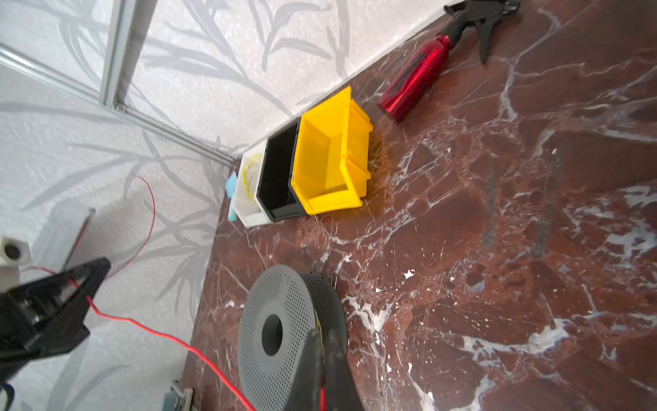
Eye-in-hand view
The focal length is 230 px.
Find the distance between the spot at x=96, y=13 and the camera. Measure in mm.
485

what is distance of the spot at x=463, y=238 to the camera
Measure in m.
0.273

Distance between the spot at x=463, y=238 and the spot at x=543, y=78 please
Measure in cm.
19.1

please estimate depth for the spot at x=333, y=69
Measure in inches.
21.5

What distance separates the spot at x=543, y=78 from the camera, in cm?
26.2

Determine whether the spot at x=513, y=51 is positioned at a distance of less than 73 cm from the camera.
Yes

